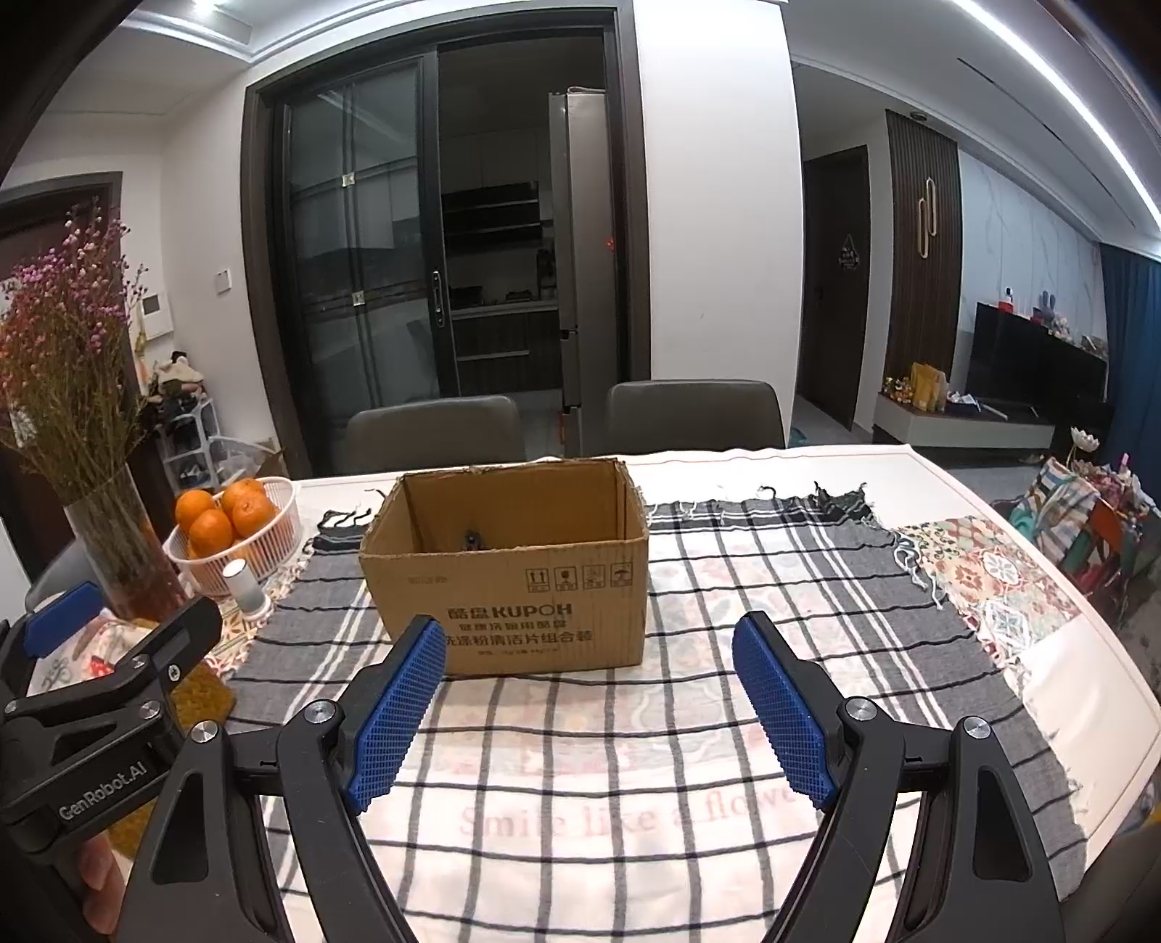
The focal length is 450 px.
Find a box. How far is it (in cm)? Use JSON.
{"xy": [550, 594], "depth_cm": 34.3}
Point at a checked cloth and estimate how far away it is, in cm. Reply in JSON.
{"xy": [610, 804], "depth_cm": 28.2}
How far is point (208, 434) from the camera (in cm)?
140.5
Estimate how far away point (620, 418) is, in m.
0.852
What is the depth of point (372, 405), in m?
1.681
